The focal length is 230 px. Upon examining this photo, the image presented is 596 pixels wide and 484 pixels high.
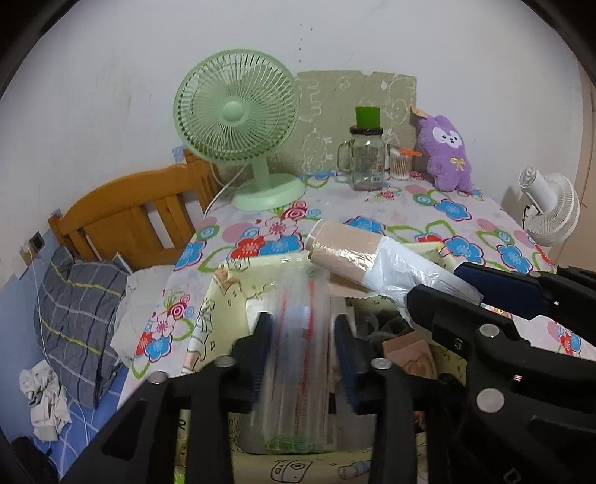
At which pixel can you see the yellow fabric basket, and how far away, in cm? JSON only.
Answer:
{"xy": [223, 294], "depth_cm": 17.1}

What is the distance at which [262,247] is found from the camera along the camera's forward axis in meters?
0.36

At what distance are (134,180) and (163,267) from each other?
1.057 ft

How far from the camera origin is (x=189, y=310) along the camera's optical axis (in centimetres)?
27.4

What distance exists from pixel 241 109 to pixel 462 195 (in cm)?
51.2

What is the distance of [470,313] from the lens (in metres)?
0.06

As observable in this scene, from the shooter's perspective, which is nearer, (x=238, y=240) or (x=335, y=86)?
(x=238, y=240)

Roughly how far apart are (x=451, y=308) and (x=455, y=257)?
280 mm

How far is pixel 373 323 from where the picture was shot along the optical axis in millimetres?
190

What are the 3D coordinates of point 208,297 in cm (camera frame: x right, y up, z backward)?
(-6.6, -2.7, -15.5)

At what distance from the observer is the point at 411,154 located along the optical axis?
17.72 inches

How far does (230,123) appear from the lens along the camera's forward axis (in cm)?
30.3

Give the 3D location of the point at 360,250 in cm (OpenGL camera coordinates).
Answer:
(2.9, 0.5, -10.7)

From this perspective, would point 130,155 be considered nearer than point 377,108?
No

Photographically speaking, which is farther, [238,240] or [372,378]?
[238,240]

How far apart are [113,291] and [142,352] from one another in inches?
21.66

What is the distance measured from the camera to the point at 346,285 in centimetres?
11.6

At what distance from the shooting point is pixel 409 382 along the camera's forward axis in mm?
63

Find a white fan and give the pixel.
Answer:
(551, 212)
